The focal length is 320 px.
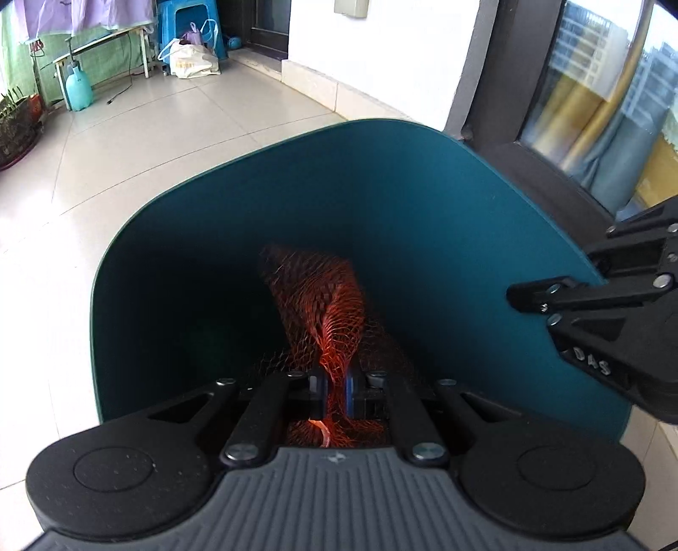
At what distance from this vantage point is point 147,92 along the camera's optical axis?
1006mm

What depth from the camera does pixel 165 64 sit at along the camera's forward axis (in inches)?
42.34

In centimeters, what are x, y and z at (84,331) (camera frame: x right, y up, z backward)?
(-39.4, -7.9, -37.1)

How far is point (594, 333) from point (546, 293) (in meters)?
0.04

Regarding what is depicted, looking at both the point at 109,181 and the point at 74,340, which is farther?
the point at 109,181

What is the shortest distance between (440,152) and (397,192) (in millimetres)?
47

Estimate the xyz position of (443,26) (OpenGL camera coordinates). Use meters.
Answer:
(0.210, 0.502, -0.452)

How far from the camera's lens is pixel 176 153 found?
0.68m

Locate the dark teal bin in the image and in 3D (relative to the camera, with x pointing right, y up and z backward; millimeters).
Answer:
(423, 203), at (59, 52, -205)

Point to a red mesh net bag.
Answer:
(326, 305)

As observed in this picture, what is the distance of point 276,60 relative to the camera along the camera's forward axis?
43.61 inches

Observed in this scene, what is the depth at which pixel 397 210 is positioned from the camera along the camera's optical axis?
0.22 metres

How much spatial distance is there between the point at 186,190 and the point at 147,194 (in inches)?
21.14

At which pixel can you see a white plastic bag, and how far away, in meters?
[190,63], 1.017 meters

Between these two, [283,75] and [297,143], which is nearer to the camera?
[297,143]

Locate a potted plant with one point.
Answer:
[15,126]

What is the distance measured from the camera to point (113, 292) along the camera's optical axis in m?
0.14

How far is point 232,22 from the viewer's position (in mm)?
1179

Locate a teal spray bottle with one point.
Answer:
[78, 88]

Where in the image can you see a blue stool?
[186, 16]

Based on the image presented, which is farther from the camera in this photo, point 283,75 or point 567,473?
point 283,75

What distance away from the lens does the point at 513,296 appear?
0.528 ft

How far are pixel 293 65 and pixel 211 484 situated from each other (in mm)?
1151
